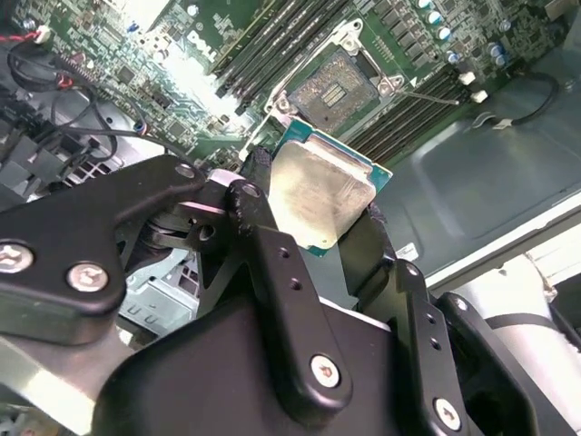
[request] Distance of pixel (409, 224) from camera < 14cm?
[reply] no
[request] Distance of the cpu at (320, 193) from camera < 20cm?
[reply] yes
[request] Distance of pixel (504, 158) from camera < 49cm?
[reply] yes
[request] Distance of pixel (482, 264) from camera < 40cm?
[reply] yes
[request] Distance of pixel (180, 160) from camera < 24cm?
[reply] yes
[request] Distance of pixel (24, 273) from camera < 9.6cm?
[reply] yes
